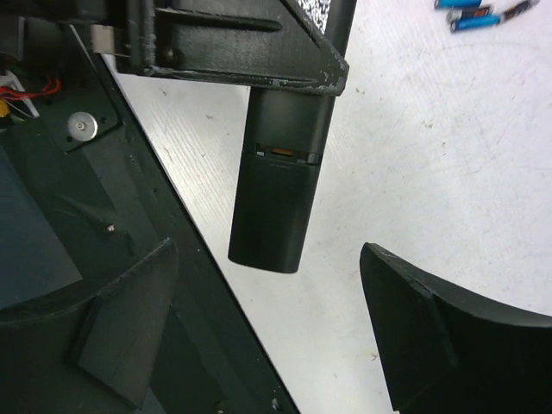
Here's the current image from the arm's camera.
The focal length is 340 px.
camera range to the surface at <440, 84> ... 34.7 cm
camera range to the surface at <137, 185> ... 35.5 cm
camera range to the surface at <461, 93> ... 34.9 cm
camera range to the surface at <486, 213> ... 36.6 cm
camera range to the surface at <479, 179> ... 36.1 cm
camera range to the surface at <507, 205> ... 36.5 cm
